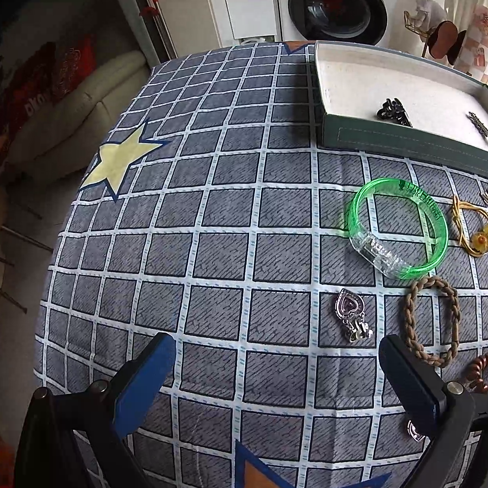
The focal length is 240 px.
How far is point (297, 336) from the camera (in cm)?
14.2
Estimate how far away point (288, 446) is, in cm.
11.8
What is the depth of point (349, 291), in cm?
14.7
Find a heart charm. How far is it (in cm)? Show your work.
Location: (352, 315)
Endpoints: (344, 288), (357, 340)
Apparent span = sqrt((357 - 344)^2 + (340 - 288)^2) = 54 px
Real span ≈ 3.3 cm
Distance from the camera = focal length * real span / apparent span = 240 * 3.3 / 54 = 14.7 cm
